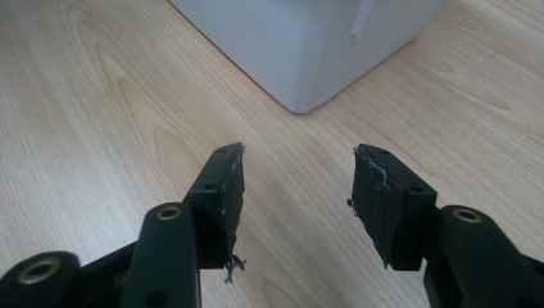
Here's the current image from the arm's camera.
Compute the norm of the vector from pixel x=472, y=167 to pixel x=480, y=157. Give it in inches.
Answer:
The distance from pixel x=472, y=167 to pixel x=480, y=157 is 0.5 inches.
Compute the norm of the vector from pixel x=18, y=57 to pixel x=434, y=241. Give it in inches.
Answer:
The distance from pixel x=18, y=57 to pixel x=434, y=241 is 12.4 inches.
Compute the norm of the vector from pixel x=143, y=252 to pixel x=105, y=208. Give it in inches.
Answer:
The distance from pixel x=143, y=252 to pixel x=105, y=208 is 5.4 inches.
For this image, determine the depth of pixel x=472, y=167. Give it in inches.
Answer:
The range from the camera to pixel x=472, y=167 is 7.5 inches.
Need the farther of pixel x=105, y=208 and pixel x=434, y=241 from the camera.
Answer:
Between pixel x=105, y=208 and pixel x=434, y=241, the greater distance from the camera belongs to pixel x=105, y=208.
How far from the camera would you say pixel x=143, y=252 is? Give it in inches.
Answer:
The picture puts pixel x=143, y=252 at a depth of 2.3 inches.
